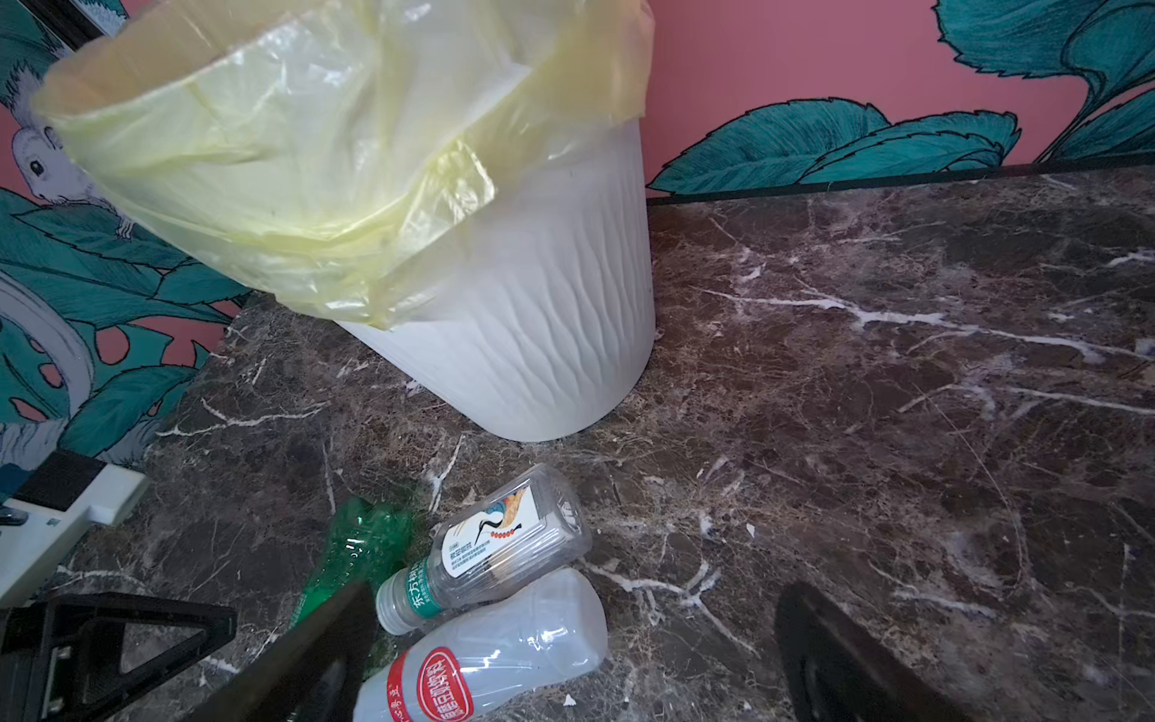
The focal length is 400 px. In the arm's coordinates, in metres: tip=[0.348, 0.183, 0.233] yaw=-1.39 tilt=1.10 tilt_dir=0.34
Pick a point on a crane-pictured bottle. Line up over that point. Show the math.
Crane-pictured bottle: pixel (523, 532)
Going straight down, the gripper lands at: (670, 647)
Gap right in the picture ≈ -0.079 m
Gap up in the picture ≈ 0.059 m
Picture right, in the arm's axes = (cos(yaw), sin(yaw)) = (cos(-1.39), sin(-1.39)) = (0.180, -0.984)
Picture up, in the arm's axes = (-sin(yaw), cos(yaw)) = (0.984, 0.180)
Move = gap right × picture right + gap up × picture up = -0.079 × (0.180, -0.984) + 0.059 × (0.984, 0.180) = (0.044, 0.088) m
Target = tip + move = (0.348, 0.183) + (0.044, 0.088) = (0.392, 0.271) m
Length of the move = √(0.044² + 0.088²) = 0.098 m
Lined up before the move (within 0.02 m)? 0.098 ≥ 0.02, so no
